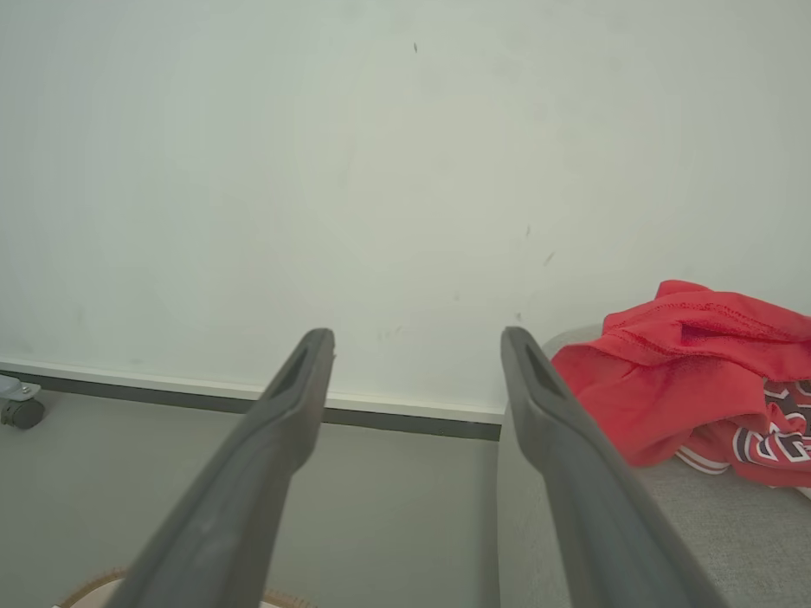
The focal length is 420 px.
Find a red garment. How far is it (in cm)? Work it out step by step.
Pixel: (725, 381)
Edges: (762, 482), (807, 317)
Apparent size = √((807 - 762)² + (482 - 317)²) = 171 px
Real size ≈ 9.8 cm
Distance = focal length · real size / apparent size = 420 · 9.8 / 171 = 24.1 cm
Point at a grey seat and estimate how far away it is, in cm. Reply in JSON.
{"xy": [779, 554], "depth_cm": 21.9}
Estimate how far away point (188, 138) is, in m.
0.545
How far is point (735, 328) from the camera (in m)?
0.235
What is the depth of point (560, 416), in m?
0.081
